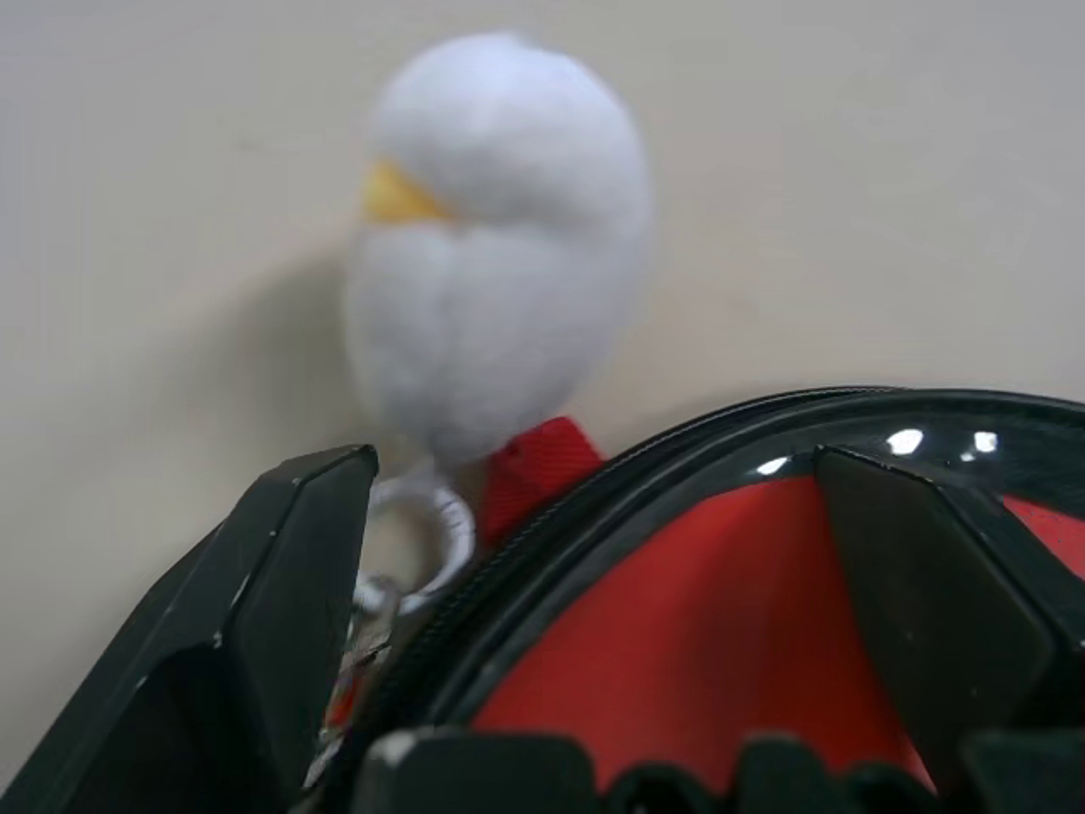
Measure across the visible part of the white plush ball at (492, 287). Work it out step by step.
Real size ≈ 5.9 cm
Edges: (461, 464), (536, 46)
Apparent size = √((536 - 461)² + (464 - 46)²) = 425 px
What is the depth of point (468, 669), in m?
0.090
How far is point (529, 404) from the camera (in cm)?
9.9
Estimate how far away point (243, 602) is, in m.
0.061
